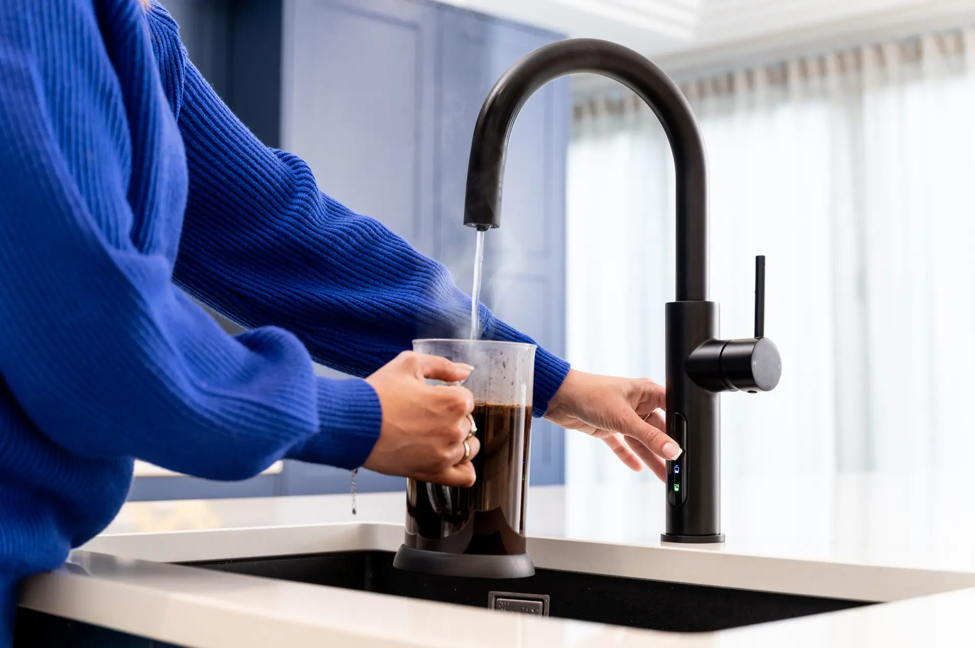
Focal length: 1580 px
Could you tell me the width of the faucet body at <690, 304>? Roughly is fine.
=> 0.2 metres
Longest side of the faucet body at <690, 304> — how long? Roughly is fine.
=> 0.4 metres
Is the breadth of the sweater sleeve at <309, 252> smaller than 0.27 metres? Answer yes or no.
=> Yes
